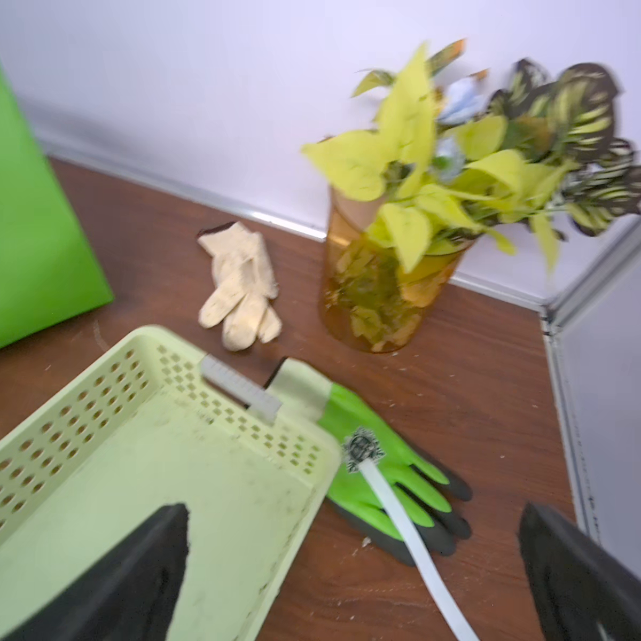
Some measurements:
Operator question: is the green glove near (400, 482) to the gripper's left in this view?
A. Yes B. No
B
Is the white strip near (412, 538) located on the left relative to the gripper in this image?
A. No B. Yes
A
In the picture from the camera on the wrist, what's the up/down difference between the white strip near (412, 538) and the gripper's direction line?
A. up by 22.2 centimeters B. down by 22.2 centimeters
B
